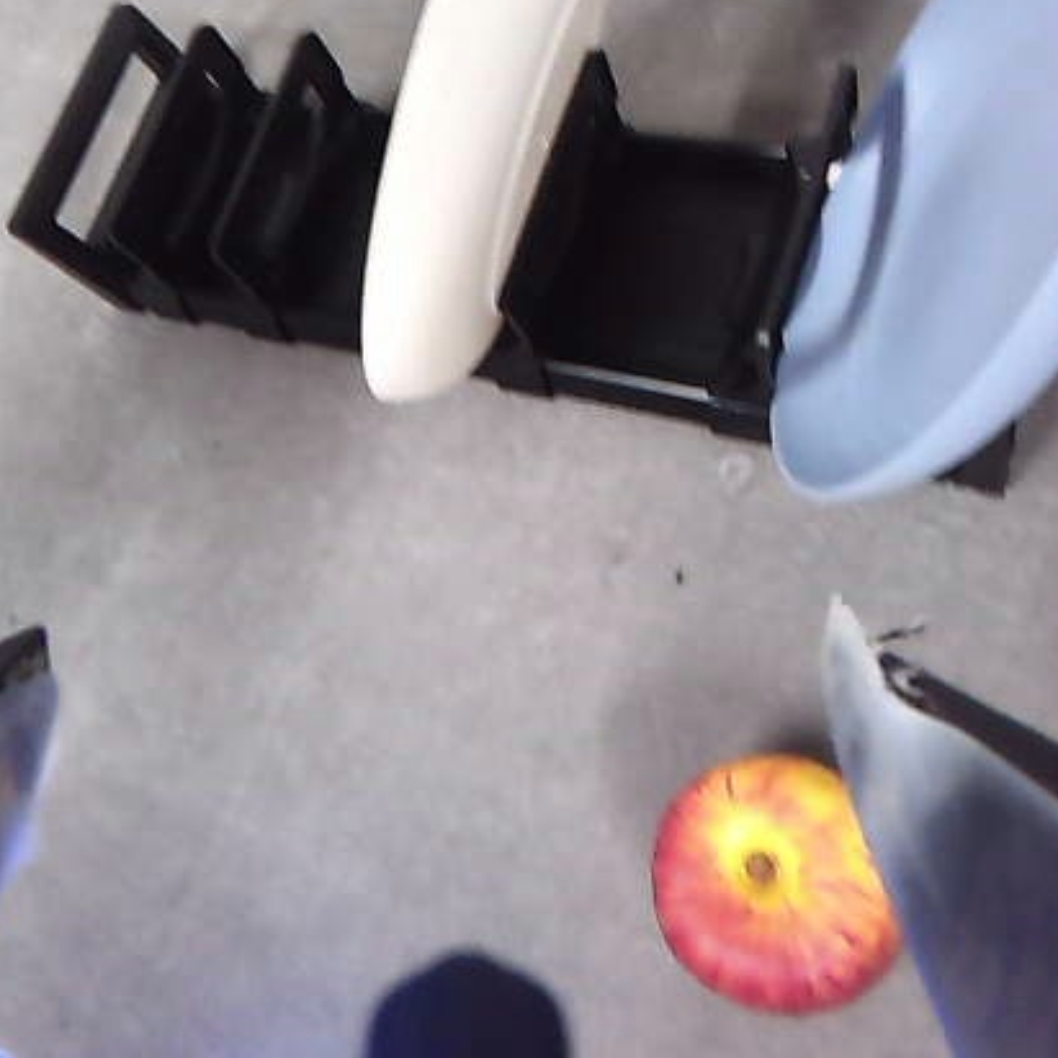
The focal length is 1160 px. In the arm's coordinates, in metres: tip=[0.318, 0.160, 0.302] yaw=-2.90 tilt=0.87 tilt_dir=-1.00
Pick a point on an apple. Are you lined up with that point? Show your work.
Apple: at (770, 884)
Where the gripper would land if lowered straight down: (726, 859)
Error right in the picture: about 0.012 m
Error up in the picture: about -0.006 m
Picture right, in the arm's axes = (cos(yaw), sin(yaw)) = (cos(-2.90), sin(-2.90)) = (-0.971, -0.239)
Picture up, in the arm's axes = (-sin(yaw), cos(yaw)) = (0.239, -0.971)
Move = error right * picture right + error up * picture up = 0.012 * (-0.971, -0.239) + (-0.006) * (0.239, -0.971) = (-0.013, 0.003) m
Target = tip + move = (0.318, 0.160) + (-0.013, 0.003) = (0.305, 0.163) m
Distance to move = sqrt((-0.013)^2 + 0.003^2) = 0.013 m
Lined up (within 0.02 m)? 0.013 < 0.02, so yes
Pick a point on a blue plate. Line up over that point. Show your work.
Blue plate: at (1010, 160)
Where the gripper would land if lowered straight down: (726, 859)
Error right in the picture: about 0.105 m
Error up in the picture: about 0.191 m
Picture right, in the arm's axes = (cos(yaw), sin(yaw)) = (cos(-2.90), sin(-2.90)) = (-0.971, -0.239)
Picture up, in the arm's axes = (-sin(yaw), cos(yaw)) = (0.239, -0.971)
Move = error right * picture right + error up * picture up = 0.105 * (-0.971, -0.239) + 0.191 * (0.239, -0.971) = (-0.056, -0.211) m
Target = tip + move = (0.318, 0.160) + (-0.056, -0.211) = (0.262, -0.051) m
Distance to move = sqrt((-0.056)^2 + (-0.211)^2) = 0.218 m
Lined up before the move (within 0.02 m)? 0.218 >= 0.02, so no
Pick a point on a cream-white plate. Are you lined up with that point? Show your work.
Cream-white plate: at (487, 109)
Where the gripper would land if lowered straight down: (726, 859)
Error right in the picture: about -0.029 m
Error up in the picture: about 0.176 m
Picture right, in the arm's axes = (cos(yaw), sin(yaw)) = (cos(-2.90), sin(-2.90)) = (-0.971, -0.239)
Picture up, in the arm's axes = (-sin(yaw), cos(yaw)) = (0.239, -0.971)
Move = error right * picture right + error up * picture up = -0.029 * (-0.971, -0.239) + 0.176 * (0.239, -0.971) = (0.070, -0.164) m
Target = tip + move = (0.318, 0.160) + (0.070, -0.164) = (0.388, -0.004) m
Distance to move = sqrt(0.070^2 + (-0.164)^2) = 0.178 m
Lined up (within 0.02 m)? 0.178 >= 0.02, so no
